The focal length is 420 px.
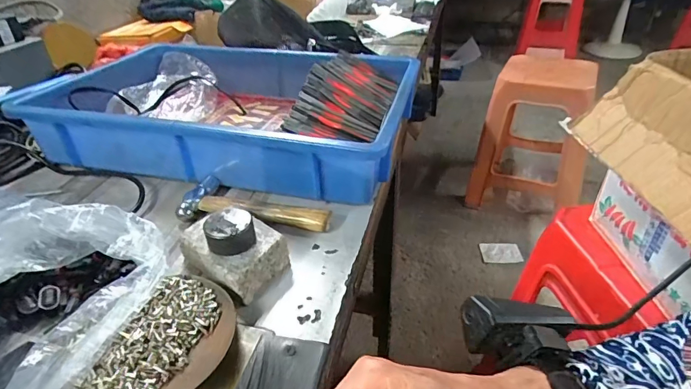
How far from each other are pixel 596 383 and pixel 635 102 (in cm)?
35.3

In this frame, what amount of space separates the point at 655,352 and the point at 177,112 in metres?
0.596

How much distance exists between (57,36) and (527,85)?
3.915 feet

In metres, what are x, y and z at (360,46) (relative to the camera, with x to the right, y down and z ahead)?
(0.030, -0.303, 0.872)

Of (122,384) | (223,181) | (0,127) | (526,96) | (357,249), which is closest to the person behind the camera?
(122,384)

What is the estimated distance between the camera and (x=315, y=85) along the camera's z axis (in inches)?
19.35

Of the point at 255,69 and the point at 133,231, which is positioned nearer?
the point at 133,231

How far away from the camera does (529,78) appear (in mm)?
1328

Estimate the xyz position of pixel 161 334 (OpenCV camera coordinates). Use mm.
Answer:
(-123, 94, 287)

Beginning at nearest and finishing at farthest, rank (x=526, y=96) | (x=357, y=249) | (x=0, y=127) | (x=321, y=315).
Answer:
(x=321, y=315)
(x=357, y=249)
(x=0, y=127)
(x=526, y=96)

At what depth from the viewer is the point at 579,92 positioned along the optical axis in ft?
4.123

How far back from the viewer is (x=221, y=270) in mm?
328

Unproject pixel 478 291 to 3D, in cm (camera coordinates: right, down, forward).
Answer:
(38.8, 28.3, 122.8)

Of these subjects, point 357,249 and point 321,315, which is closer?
point 321,315

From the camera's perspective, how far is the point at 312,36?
0.781m

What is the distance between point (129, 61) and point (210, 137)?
0.317 meters

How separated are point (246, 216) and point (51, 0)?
67.8cm

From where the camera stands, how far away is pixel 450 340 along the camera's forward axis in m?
1.046

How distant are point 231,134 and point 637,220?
1.543 ft

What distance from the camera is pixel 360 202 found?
44.0cm

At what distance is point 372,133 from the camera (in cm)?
48.8

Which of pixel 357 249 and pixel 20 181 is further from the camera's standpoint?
pixel 20 181

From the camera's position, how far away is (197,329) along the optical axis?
29.7 cm
